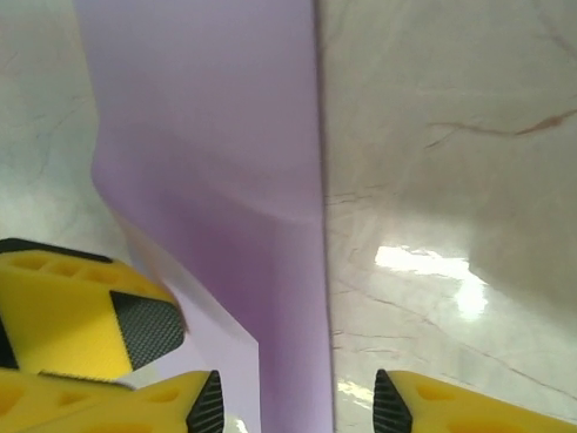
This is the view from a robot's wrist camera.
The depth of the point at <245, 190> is 14.1 centimeters.
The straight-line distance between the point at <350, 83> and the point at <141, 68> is 7.6 centimeters.
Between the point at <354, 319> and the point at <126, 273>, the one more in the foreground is the point at <354, 319>.
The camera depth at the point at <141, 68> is 14.9 centimeters.
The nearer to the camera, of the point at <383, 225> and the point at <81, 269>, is the point at <383, 225>.
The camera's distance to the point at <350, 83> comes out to 10.9 centimeters.
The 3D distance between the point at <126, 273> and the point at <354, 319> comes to 7.7 centimeters.
